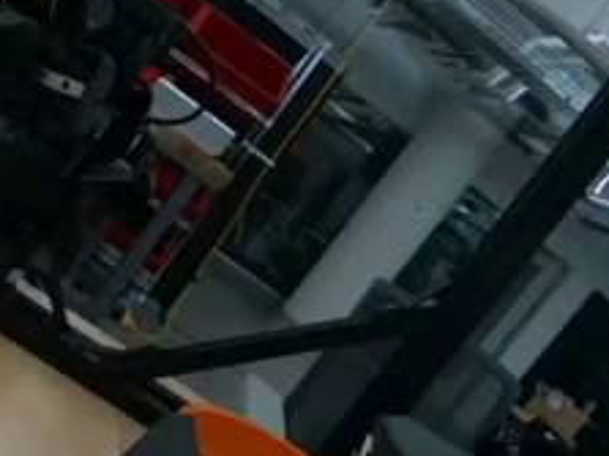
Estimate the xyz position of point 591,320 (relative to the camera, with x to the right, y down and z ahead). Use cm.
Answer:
(168.3, 56.1, 538.4)

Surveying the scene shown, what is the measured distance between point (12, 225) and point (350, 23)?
197.29 inches

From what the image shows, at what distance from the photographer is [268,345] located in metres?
0.794

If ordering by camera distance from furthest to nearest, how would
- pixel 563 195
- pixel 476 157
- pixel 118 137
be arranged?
pixel 476 157 → pixel 563 195 → pixel 118 137

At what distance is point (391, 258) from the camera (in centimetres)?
556.2

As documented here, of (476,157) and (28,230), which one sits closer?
(28,230)

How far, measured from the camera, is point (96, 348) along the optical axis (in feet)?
2.566

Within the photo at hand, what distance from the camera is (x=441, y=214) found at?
5.611m

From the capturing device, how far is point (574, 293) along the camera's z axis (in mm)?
5447

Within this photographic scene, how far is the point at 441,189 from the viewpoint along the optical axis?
562.1 centimetres

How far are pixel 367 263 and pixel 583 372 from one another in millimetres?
1418

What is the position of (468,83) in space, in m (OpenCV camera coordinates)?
(0.997, -0.883, 5.702)

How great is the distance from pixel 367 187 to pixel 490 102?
0.936 m

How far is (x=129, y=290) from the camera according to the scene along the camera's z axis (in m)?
3.695

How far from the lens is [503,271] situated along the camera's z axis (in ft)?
2.657

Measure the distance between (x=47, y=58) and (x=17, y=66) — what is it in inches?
0.82

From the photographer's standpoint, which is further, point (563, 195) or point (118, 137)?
point (563, 195)

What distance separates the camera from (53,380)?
722 millimetres

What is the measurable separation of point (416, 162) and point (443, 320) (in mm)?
4880

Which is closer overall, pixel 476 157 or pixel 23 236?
pixel 23 236

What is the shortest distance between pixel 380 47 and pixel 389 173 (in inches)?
30.13

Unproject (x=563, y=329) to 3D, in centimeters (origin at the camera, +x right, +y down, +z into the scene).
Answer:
(152.5, 61.0, 537.8)

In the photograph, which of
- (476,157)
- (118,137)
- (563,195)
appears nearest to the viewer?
(118,137)
